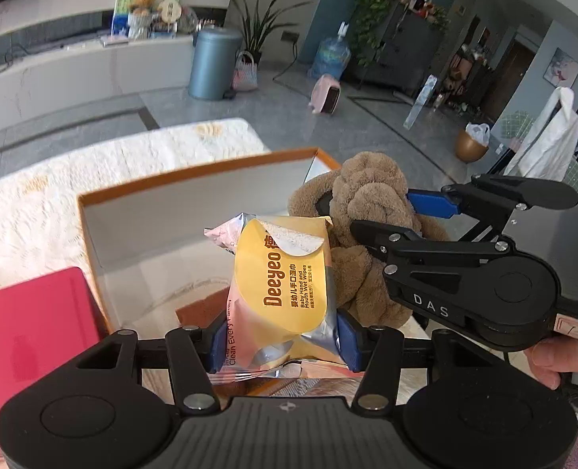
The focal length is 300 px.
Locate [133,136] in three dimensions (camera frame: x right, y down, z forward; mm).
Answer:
(-260, -167, 433)

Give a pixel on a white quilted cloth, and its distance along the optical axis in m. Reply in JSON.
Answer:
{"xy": [135, 150], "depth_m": 0.412}

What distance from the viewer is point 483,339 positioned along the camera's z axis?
0.10m

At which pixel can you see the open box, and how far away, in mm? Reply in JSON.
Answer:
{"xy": [191, 202], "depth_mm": 288}

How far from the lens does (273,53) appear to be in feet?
6.38

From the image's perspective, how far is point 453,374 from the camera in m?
0.06

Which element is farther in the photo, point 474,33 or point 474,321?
point 474,33

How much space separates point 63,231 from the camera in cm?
28.0

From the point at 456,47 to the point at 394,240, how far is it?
14.774 feet

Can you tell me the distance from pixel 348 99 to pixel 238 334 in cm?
228.8

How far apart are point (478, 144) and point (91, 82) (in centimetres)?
253.3

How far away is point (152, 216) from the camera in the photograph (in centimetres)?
26.8

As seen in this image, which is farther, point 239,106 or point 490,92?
point 490,92

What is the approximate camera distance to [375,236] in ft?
0.57

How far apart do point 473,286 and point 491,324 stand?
0.065 feet

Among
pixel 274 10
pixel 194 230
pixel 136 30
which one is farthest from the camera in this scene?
pixel 274 10

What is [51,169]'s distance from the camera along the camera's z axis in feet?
1.09

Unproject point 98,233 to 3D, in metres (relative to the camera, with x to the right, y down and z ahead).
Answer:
(-0.175, -0.002, 0.234)

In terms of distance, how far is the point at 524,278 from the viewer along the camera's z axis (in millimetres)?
93

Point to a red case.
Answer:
(28, 337)
